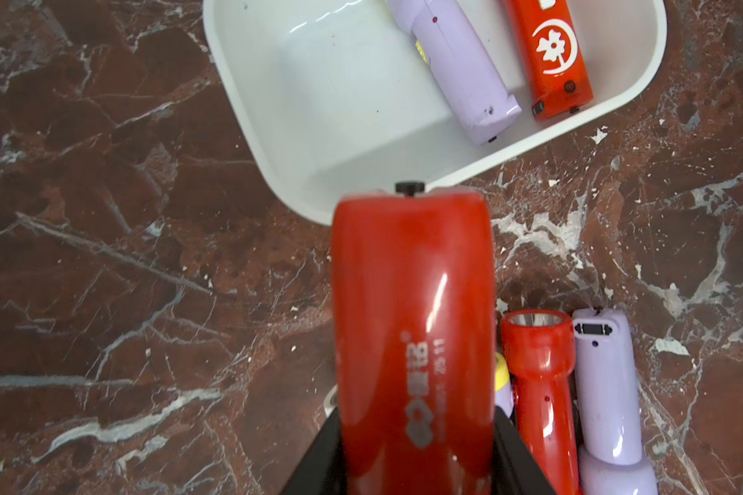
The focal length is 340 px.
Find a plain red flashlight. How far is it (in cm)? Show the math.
Position in the image: (408, 339)
Opposite edges: (336, 365), (495, 361)
Size in the image = √((495 - 336)² + (365 - 361)²) = 159 px
Physical size ≈ 3.4 cm
Depth = focal length × physical size / size in the image = 340 × 3.4 / 159 = 7.3 cm
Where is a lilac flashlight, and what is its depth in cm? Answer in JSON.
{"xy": [452, 53], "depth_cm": 21.7}
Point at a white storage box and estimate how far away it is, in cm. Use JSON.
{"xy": [232, 63], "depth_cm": 18.6}
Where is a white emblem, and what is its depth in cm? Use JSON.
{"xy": [548, 27], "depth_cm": 22.0}
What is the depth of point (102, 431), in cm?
22.7
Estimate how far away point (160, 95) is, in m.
0.239
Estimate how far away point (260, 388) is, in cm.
23.4
